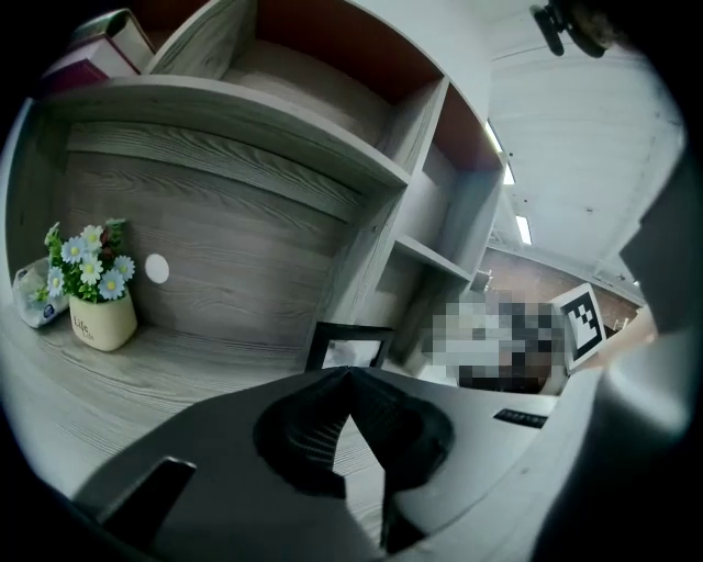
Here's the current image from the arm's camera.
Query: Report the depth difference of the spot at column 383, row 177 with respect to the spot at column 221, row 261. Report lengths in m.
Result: Approximately -0.051 metres.
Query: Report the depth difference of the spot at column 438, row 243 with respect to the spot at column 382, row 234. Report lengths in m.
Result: Approximately 0.214 metres.
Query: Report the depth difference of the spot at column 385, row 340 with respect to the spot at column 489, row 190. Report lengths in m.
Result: Approximately -0.071 metres.
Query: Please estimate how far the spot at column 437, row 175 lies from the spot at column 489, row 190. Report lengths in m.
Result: roughly 0.131 metres
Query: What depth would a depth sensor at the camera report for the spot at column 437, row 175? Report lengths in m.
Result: Roughly 0.342 metres from the viewpoint.
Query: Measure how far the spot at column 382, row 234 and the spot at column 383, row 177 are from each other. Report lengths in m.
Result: I'd say 0.069 metres.
